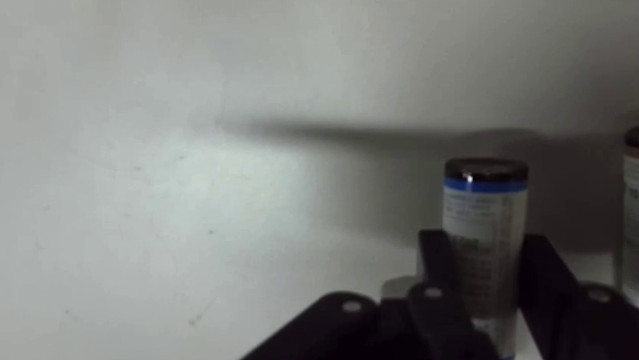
Query: Give me the depth of the surface at (447, 138). Use a full sentence.
Result: Measured from the camera, the surface at (447, 138) is 18 centimeters away.
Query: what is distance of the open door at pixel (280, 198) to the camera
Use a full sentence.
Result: I can't tell, because I don't see any open door.
Query: Of the two, the surface at (529, 325) and the table at pixel (117, 297), which is closest to the camera? Use a full sentence.
Result: Weighing the surface at (529, 325) against the table at pixel (117, 297) for camera distance, the nearer is the surface at (529, 325).
Query: whats closer to the camera the small bottle at pixel (485, 215) or the surface at (5, 357)
Use a full sentence.
Result: Between the surface at (5, 357) and the small bottle at pixel (485, 215), the nearer to the camera turns out to be the small bottle at pixel (485, 215).
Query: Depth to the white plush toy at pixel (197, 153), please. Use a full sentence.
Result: This image doesn't seem to have a white plush toy in it.
